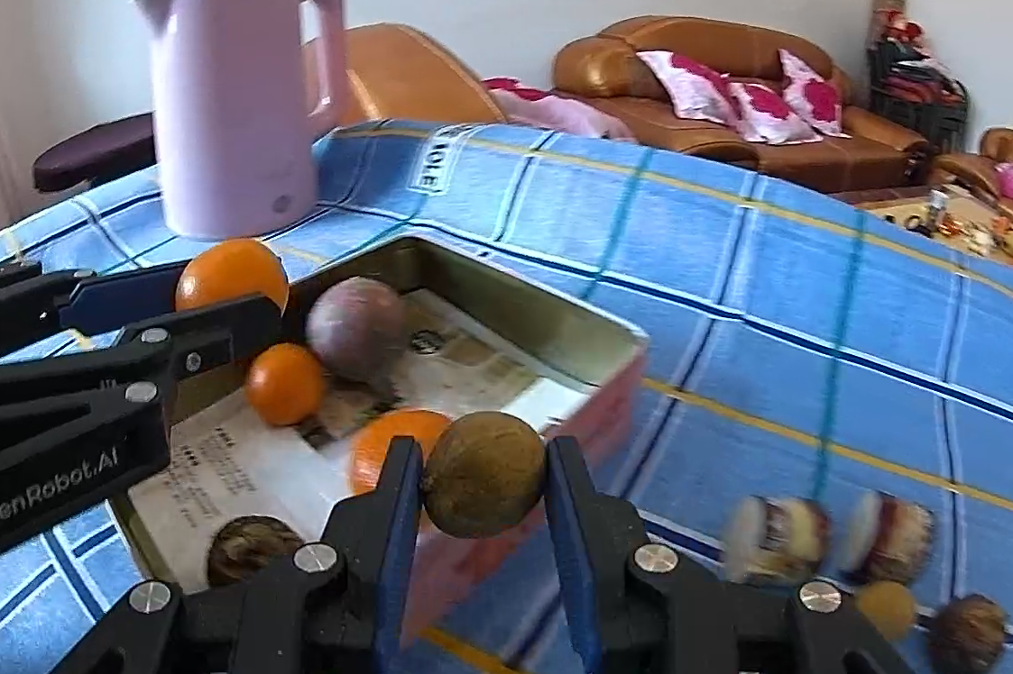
Judging sizes from this photo as if everything were the same distance away, would you underestimate or overestimate the size of the brown round fruit @ x=483, y=475 relative to the pink kettle?
overestimate

If the image is revealed gradually from the bottom up, which of the purple passion fruit @ x=354, y=329 or the pink kettle appears first?
the purple passion fruit

Facing the camera, which way do I nudge the pink kettle so it gets nearer the brown round fruit @ x=483, y=475, my left or right?
left

To bring the brown round fruit @ x=483, y=475 horizontally closer to the pink kettle, is moving it rightward in the image the wrong way?
yes

If the photo were flipped upside down, which of the pink kettle or the purple passion fruit @ x=354, y=329 would end up nearer the bottom edge?
the pink kettle

